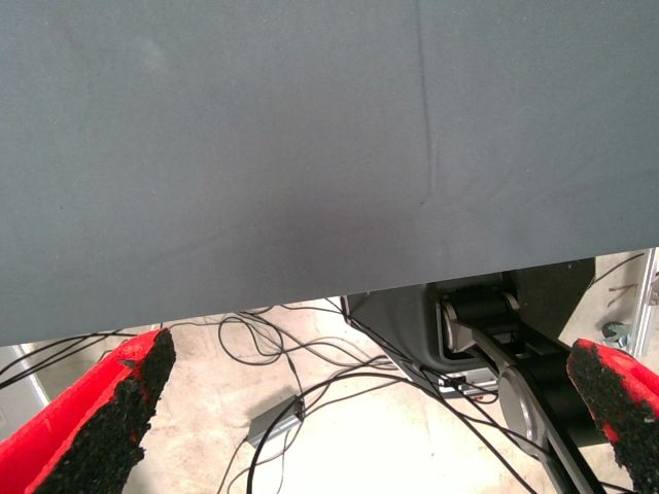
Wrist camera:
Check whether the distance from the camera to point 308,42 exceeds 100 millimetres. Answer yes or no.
Yes.

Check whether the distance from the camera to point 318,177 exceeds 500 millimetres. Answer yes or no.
No.

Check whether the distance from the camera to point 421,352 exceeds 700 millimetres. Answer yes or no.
Yes.

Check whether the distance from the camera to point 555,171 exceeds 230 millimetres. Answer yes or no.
Yes.

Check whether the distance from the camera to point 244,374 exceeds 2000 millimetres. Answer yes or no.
No.

